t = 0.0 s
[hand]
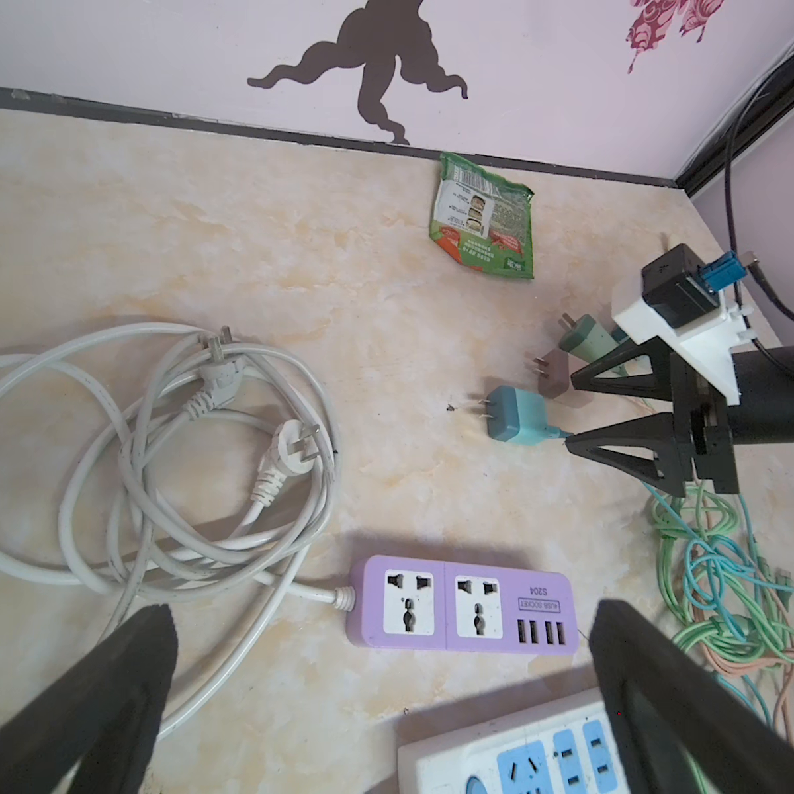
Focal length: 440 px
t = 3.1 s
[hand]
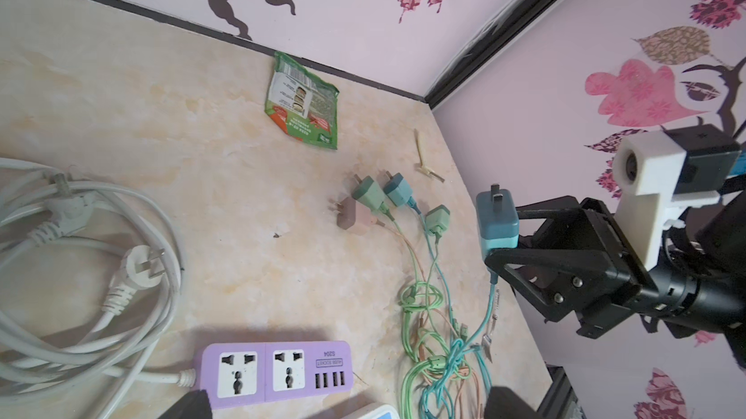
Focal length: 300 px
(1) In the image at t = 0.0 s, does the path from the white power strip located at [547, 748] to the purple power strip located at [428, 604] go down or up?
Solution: Up
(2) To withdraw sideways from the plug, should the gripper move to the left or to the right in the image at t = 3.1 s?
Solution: Right
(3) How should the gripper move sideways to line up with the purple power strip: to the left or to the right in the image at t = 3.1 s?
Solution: Left
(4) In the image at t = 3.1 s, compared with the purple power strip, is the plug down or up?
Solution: Up
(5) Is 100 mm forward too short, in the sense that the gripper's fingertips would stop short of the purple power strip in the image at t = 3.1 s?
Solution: Yes
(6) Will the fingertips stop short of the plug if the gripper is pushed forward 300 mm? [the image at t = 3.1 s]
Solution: No
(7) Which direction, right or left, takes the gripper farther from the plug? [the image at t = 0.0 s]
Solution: Left
